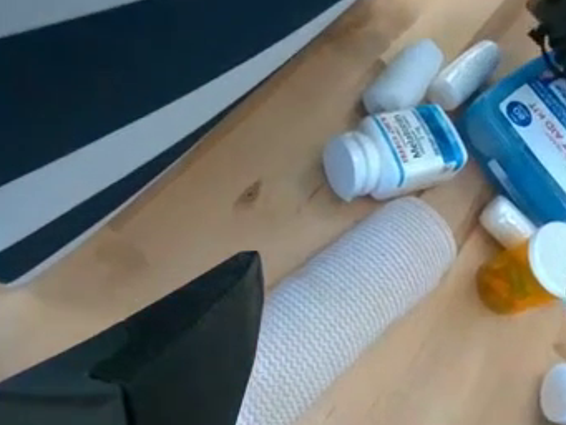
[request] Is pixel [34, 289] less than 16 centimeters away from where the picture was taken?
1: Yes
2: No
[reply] 2
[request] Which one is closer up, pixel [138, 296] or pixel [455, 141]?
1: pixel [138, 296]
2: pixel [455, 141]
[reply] 1
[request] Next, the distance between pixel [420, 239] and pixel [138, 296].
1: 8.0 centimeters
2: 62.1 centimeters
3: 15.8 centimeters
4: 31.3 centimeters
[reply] 3
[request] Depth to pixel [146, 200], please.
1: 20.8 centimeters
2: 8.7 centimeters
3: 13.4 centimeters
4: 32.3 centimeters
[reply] 4
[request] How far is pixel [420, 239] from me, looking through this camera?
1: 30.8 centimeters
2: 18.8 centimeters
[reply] 1
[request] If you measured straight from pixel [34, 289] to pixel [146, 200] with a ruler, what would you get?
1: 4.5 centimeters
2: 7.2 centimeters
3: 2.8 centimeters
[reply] 2
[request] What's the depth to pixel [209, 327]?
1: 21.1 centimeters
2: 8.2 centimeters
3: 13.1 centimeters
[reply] 2
